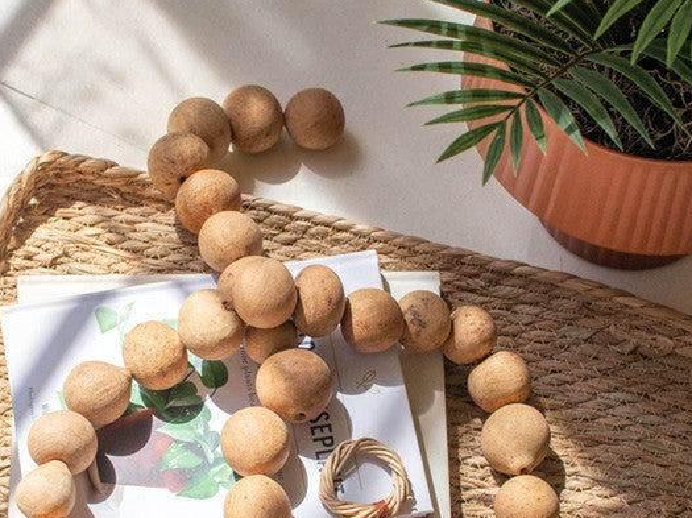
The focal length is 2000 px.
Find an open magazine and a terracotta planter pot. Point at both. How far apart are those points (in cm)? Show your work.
Open magazine: at (187, 426), depth: about 124.9 cm
Terracotta planter pot: at (659, 194), depth: about 115.2 cm
Gap across the image: about 30.9 cm
Depth gap = 124.9 - 115.2 = 9.7 cm
Total distance = sqrt(gap across the image^2 + depth gap^2) = sqrt(30.9^2 + 9.7^2) = 32.4 cm
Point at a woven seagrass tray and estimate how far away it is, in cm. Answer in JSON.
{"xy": [600, 464], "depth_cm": 125.9}
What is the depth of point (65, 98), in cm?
137.8
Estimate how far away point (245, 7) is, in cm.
140.9
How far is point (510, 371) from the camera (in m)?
1.236
